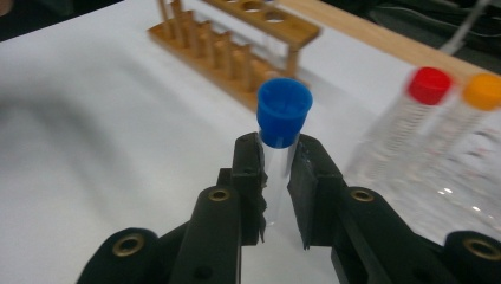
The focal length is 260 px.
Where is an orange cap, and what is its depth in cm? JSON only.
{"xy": [482, 90], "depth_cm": 13.8}
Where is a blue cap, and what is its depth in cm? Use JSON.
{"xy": [284, 96], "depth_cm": 6.5}
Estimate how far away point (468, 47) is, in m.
1.413
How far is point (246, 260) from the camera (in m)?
0.198
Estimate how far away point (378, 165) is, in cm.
18.6
